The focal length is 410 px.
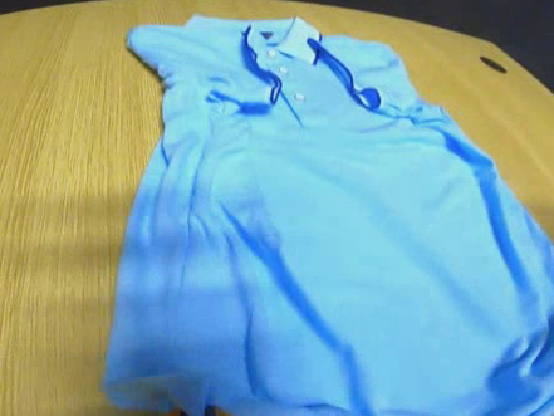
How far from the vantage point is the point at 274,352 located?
18.9 centimetres

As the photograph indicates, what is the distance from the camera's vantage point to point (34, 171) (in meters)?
0.252

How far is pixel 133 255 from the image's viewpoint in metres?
0.215

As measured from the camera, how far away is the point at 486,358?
0.694 feet

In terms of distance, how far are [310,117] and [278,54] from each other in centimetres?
13.6

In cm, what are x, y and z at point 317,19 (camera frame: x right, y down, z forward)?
(7.5, -33.0, 56.0)

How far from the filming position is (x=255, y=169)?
0.278 metres

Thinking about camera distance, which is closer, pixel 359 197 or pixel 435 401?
pixel 435 401

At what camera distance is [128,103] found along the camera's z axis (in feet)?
1.060

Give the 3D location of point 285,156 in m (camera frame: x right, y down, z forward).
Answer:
(0.007, -0.043, 0.294)

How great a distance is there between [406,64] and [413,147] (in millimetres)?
230

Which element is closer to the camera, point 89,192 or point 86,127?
point 89,192

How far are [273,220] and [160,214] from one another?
69mm

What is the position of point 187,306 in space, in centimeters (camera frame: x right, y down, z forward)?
(-4.6, 5.8, 19.9)

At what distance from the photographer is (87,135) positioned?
0.287m

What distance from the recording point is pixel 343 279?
0.750ft

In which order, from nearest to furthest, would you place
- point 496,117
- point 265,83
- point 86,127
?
point 86,127 → point 265,83 → point 496,117

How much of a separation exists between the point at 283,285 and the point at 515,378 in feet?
0.545

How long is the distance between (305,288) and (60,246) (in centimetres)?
14.8

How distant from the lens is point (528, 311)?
23.8cm

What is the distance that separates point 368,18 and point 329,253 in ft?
1.851

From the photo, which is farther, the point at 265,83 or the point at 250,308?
the point at 265,83

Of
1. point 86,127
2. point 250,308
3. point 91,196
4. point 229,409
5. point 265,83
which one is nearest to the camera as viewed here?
point 229,409
